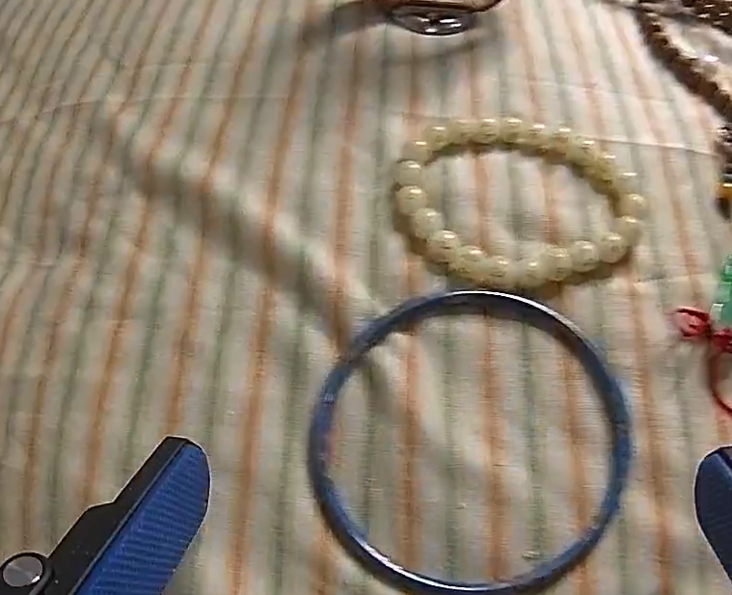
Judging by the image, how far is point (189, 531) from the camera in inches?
4.06

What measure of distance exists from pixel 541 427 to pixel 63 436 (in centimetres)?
11.2

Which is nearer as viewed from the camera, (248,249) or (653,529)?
(653,529)

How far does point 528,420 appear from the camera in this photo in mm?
126

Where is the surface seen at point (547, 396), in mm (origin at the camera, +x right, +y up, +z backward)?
(40, -22, -128)

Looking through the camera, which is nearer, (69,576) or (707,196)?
(69,576)

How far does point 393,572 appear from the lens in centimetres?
11.3

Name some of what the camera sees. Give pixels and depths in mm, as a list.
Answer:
- striped cloth (59, 208): 157 mm

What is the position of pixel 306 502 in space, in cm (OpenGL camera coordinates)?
(-1.3, -4.3, -12.1)

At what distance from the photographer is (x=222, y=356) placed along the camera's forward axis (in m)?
0.136

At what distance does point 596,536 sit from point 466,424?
0.038 metres

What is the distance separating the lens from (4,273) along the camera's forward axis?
0.149 metres

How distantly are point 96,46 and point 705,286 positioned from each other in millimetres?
213

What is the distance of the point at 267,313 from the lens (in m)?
0.140

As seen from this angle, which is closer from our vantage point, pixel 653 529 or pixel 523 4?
pixel 653 529

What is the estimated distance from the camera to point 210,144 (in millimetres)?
163

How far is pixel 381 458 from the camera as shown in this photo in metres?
0.124

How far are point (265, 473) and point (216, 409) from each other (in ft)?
0.061
